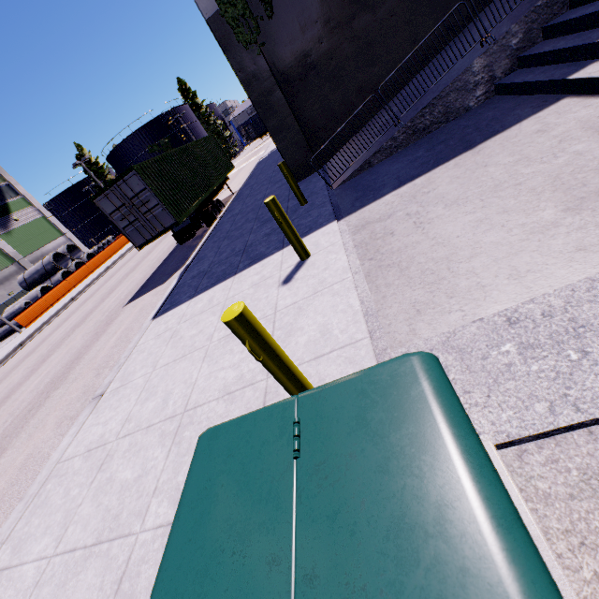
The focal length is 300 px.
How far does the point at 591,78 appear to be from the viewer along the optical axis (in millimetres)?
4320

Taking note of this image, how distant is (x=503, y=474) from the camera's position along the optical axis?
1622 mm

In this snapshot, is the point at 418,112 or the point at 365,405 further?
the point at 418,112

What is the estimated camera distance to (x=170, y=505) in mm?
2752

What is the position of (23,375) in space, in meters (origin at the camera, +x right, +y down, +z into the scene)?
(-10.87, 3.01, 11.81)

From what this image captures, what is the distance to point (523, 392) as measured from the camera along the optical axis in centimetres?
199

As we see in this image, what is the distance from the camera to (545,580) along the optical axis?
26.6 inches

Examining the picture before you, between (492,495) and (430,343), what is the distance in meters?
1.94

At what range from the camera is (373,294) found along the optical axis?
3588mm

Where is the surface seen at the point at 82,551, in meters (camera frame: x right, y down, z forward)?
(-2.10, 2.44, 2.90)

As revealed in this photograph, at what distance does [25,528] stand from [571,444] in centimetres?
565

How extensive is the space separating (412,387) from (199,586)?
1.01m

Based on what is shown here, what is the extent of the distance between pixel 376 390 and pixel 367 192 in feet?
19.1

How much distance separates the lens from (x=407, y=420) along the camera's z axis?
1.07 meters

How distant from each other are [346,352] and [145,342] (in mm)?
5127

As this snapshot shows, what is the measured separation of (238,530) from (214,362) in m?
3.33

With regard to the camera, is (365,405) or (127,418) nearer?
(365,405)

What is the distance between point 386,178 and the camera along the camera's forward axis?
6352 millimetres

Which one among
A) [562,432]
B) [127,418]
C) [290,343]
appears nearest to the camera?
[562,432]

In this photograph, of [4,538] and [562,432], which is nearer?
[562,432]

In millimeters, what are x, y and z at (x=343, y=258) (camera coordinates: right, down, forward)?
(678, -621, 4566)

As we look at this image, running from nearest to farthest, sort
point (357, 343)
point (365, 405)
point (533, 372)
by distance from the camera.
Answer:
1. point (365, 405)
2. point (533, 372)
3. point (357, 343)

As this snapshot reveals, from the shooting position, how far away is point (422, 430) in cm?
102
